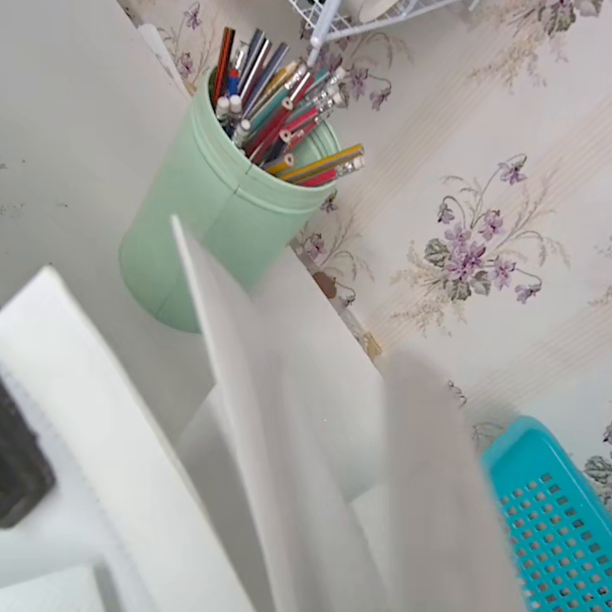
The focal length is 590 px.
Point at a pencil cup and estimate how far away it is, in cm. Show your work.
Pixel: (230, 202)
Edges: (153, 179), (266, 268)
Apparent size = sqrt((266 - 153)^2 + (268 - 179)^2) = 144 px
Actual size: about 9.4 cm
Depth = focal length * actual size / apparent size = 590 * 9.4 / 144 = 38.5 cm
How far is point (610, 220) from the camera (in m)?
0.459
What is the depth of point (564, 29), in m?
0.436
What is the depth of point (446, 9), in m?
0.479
